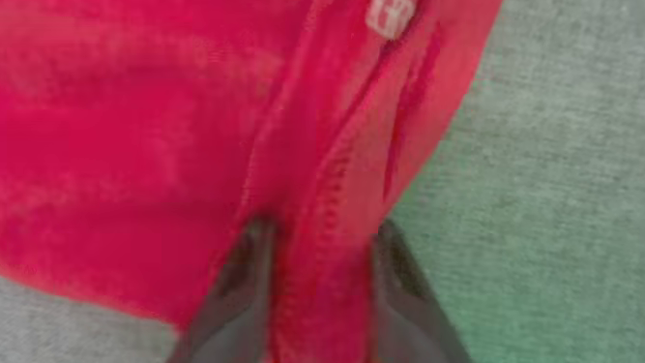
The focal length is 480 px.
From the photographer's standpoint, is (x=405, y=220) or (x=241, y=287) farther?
(x=405, y=220)

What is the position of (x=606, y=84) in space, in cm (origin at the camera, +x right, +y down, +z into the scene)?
(5.7, -1.9, 9.5)

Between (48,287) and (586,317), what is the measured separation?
109mm

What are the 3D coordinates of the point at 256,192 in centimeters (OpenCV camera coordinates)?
(-1.2, 0.2, 9.0)

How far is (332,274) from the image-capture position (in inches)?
3.47

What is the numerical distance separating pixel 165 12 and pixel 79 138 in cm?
3.0

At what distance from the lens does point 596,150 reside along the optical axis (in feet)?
0.316

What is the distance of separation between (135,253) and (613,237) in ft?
0.314

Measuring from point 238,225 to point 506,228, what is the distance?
54mm

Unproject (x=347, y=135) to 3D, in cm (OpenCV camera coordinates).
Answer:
(0.4, -0.8, 8.3)

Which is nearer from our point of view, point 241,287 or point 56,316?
point 241,287

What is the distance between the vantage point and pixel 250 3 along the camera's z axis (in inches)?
3.34

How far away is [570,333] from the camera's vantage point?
0.100 m

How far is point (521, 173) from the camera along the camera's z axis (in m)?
0.097

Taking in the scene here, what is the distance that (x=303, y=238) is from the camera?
89 mm

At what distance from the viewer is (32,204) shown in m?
0.090

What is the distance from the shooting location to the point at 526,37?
3.71 inches

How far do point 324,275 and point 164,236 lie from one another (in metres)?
0.032

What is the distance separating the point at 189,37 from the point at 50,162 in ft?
0.118

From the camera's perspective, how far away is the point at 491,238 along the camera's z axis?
0.325 ft
